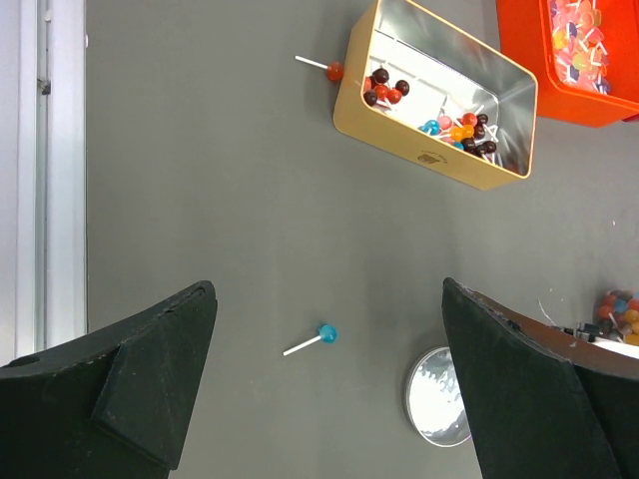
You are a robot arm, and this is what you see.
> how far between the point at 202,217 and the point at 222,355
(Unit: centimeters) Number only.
10.2
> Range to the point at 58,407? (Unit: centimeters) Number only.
6.5
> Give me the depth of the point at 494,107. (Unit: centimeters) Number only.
42.8
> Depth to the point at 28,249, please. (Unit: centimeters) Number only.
25.4
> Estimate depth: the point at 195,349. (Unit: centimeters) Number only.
12.8
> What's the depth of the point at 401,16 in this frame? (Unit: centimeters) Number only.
34.5
